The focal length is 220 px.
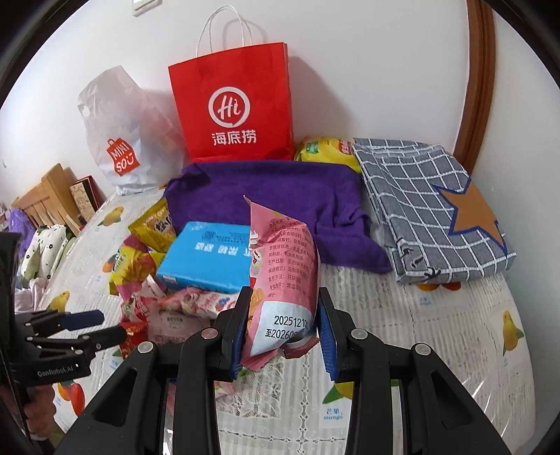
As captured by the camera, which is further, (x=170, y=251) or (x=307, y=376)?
(x=170, y=251)

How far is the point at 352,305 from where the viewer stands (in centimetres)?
22.8

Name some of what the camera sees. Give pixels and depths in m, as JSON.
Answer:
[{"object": "pink snack packet", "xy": [280, 273], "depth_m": 0.095}, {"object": "red paper bag", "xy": [234, 105], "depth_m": 0.337}, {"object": "white plastic bag", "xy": [119, 133], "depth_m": 0.315}, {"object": "purple towel", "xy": [273, 192], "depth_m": 0.382}, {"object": "folded grey checked cloth", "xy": [420, 210], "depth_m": 0.298}]

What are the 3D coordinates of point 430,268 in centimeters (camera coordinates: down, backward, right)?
(3.6, -21.1, 17.3)

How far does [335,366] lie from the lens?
0.063 metres

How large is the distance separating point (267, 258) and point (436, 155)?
45.6cm

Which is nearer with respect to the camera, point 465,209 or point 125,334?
point 125,334

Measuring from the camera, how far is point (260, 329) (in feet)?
0.265

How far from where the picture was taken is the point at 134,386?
41 millimetres

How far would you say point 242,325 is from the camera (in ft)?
0.263

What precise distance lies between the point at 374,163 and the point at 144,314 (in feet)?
1.336

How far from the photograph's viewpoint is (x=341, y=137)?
1.538 feet

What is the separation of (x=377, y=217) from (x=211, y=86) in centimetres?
37.5

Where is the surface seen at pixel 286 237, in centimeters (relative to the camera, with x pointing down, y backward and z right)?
(-0.1, -10.8, 0.1)

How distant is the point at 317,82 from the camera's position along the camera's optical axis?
0.380 meters

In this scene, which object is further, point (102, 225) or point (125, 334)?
point (102, 225)

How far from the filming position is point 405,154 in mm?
385

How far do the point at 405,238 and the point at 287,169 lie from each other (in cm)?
25.9
